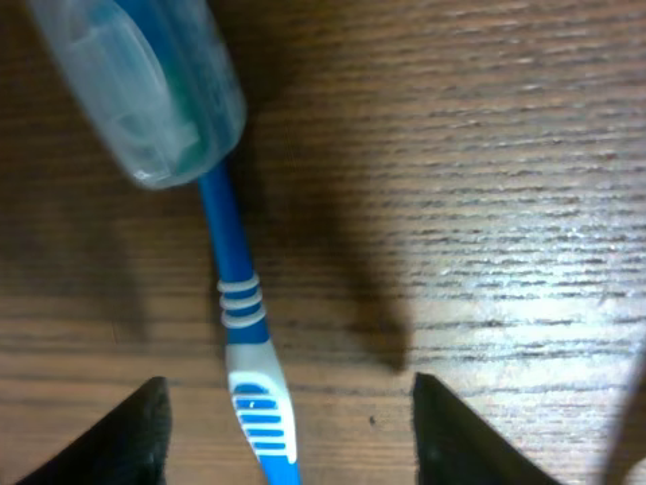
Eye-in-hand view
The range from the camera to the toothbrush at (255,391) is 9.3 centimeters.
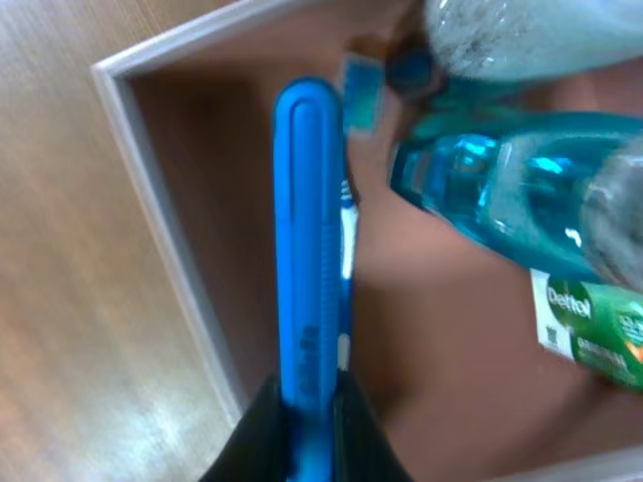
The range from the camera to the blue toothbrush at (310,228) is 6.7 centimeters.
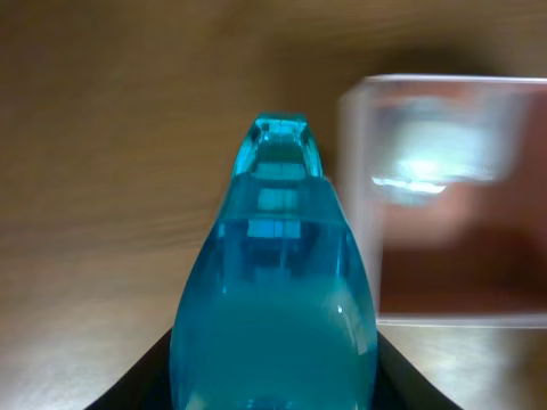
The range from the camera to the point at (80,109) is 35.0 centimeters.
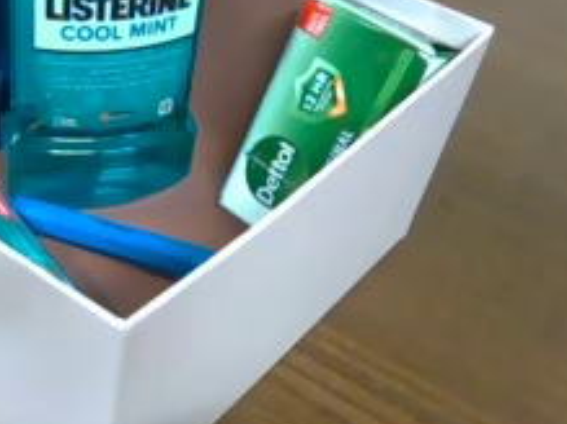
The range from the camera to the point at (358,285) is 33.8 centimeters.
